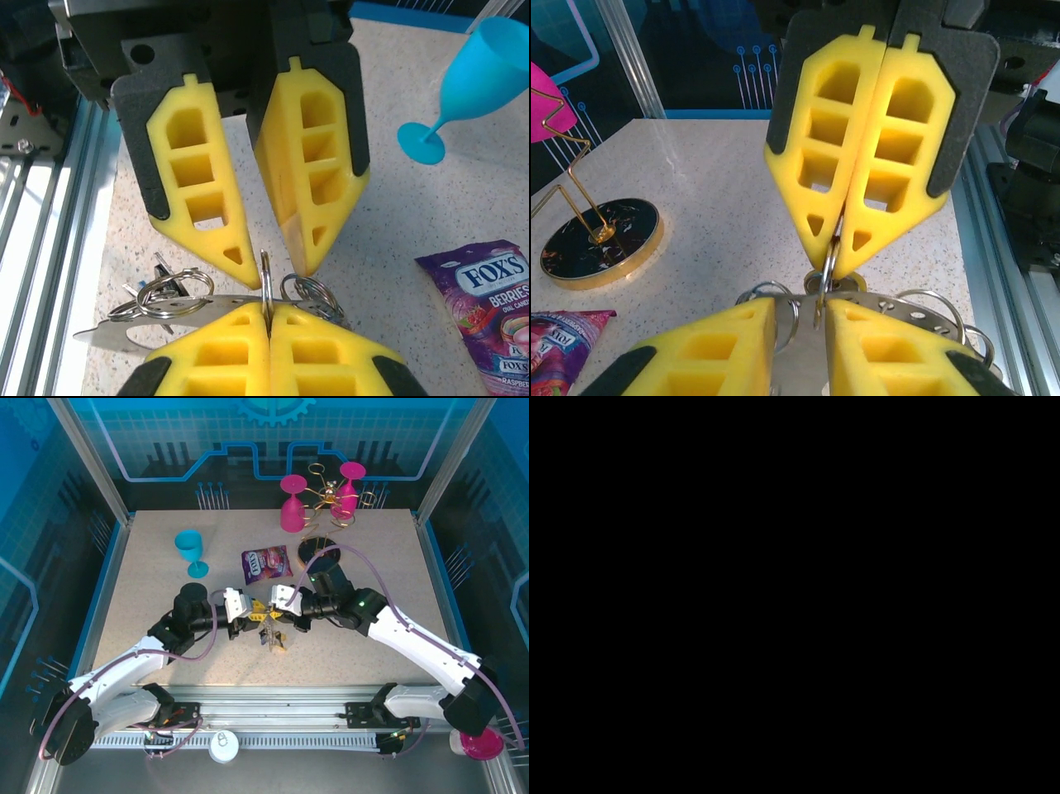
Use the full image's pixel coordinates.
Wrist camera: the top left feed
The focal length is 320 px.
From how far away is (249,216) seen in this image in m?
0.36

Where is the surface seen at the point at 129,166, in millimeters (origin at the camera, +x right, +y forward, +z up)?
(-153, 362, 40)

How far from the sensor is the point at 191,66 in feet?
0.29

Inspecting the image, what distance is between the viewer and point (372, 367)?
0.194ft

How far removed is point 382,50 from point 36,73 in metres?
0.51

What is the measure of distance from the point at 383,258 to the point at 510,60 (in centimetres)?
25.7

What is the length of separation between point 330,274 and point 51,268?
0.905 feet

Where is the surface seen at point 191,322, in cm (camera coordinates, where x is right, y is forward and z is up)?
(-2.8, 12.2, -4.6)

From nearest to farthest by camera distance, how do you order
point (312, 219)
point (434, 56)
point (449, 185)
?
1. point (312, 219)
2. point (449, 185)
3. point (434, 56)

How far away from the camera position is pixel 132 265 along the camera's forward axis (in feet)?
1.03

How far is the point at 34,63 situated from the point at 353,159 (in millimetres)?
342

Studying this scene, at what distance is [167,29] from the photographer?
9.2cm

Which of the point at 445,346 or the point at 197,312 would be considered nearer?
the point at 197,312

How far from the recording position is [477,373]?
1.077 ft

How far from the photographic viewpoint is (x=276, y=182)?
11.5 cm

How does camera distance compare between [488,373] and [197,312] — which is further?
[488,373]

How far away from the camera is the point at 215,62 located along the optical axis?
111 mm
